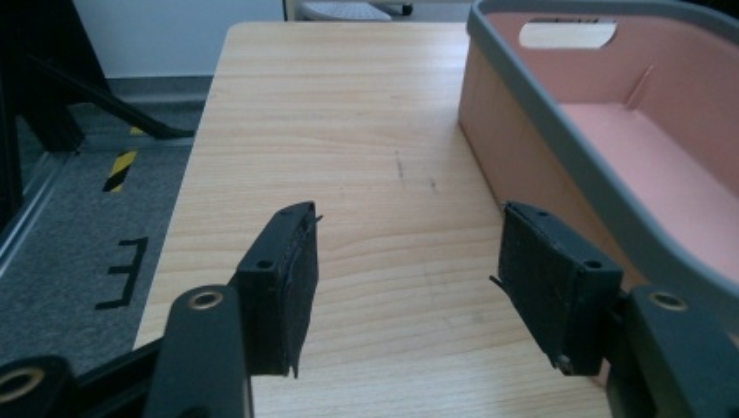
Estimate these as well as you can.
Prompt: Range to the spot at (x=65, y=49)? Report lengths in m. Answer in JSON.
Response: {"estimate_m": 1.055}

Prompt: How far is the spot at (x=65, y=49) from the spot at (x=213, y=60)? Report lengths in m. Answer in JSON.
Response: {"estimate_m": 0.414}

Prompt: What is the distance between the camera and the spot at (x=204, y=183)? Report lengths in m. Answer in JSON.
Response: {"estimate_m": 0.254}

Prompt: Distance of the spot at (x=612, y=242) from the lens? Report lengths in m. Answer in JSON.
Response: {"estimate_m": 0.143}

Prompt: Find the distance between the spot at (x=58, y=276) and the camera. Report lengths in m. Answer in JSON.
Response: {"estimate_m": 0.867}

